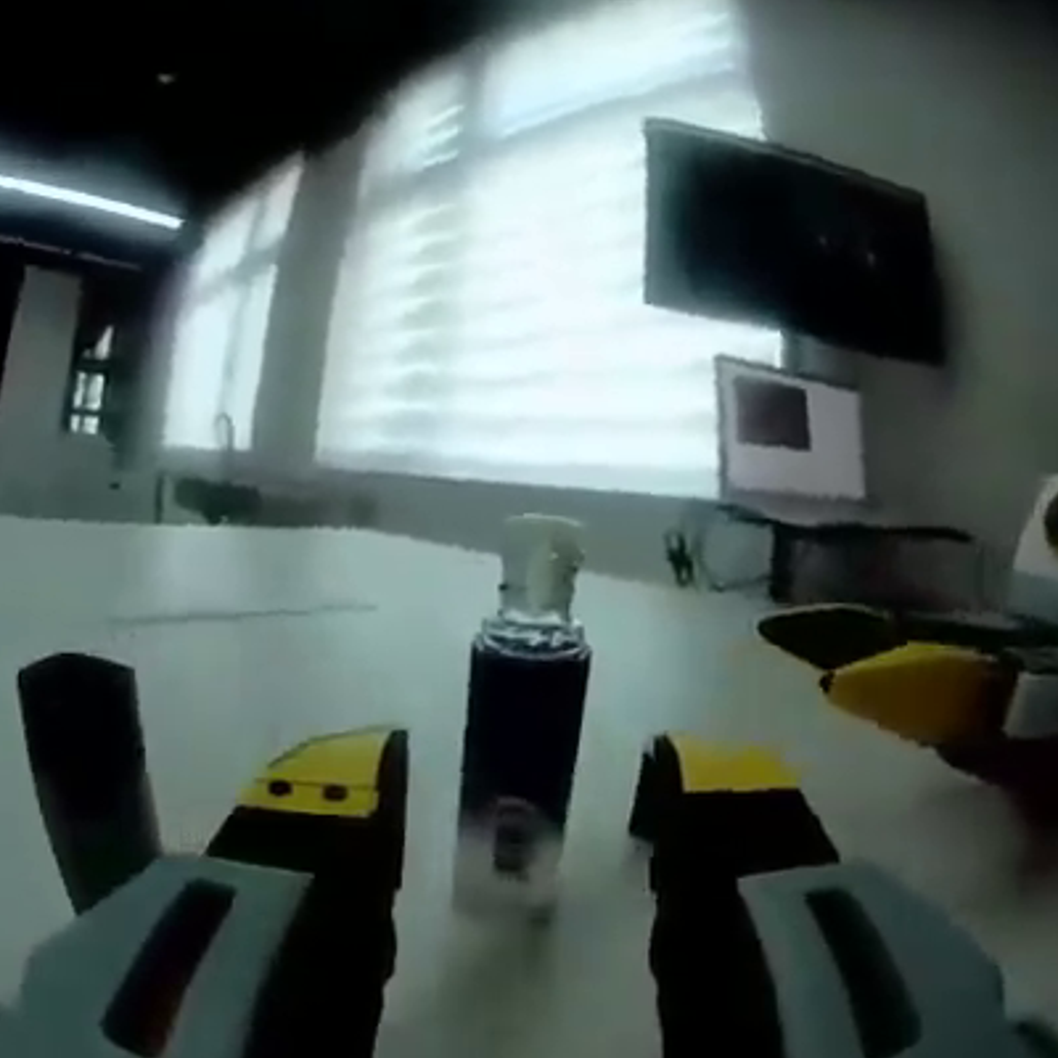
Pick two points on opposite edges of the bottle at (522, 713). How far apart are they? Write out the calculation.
Real size ≈ 2.7 cm
Edges: (469, 709), (580, 718)
Size in pixels = √((580 - 469)² + (718 - 709)²) = 111 px
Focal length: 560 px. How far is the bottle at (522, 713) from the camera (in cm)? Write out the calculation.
Depth = focal length · real size / size in pixels = 560 · 2.7 / 111 = 13.6 cm
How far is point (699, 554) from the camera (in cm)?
106.1
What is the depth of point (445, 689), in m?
0.37
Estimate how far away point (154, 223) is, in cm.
285.3
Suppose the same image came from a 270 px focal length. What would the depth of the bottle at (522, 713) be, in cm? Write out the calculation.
Depth = focal length · real size / size in pixels = 270 · 2.7 / 111 = 6.6 cm
